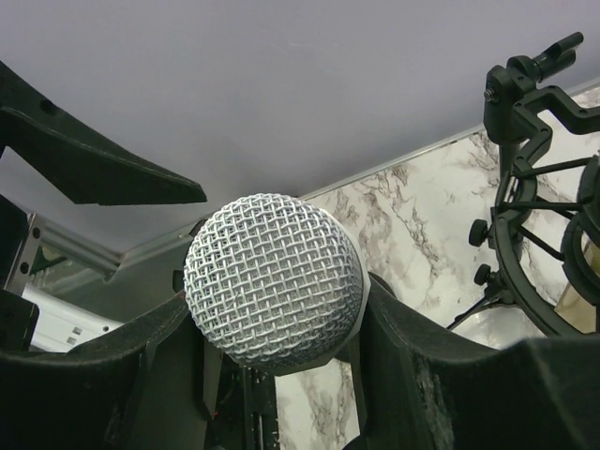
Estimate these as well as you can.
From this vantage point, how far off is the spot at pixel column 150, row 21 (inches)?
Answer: I'd estimate 15.2 in.
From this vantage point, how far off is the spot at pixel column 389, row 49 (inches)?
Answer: I'd estimate 17.5 in.
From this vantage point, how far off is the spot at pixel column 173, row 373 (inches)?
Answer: I'd estimate 3.1 in.
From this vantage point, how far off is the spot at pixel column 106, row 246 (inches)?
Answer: I'd estimate 27.2 in.
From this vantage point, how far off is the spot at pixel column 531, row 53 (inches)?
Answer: I'd estimate 18.4 in.
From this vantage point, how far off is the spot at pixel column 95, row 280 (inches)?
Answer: I'd estimate 28.1 in.
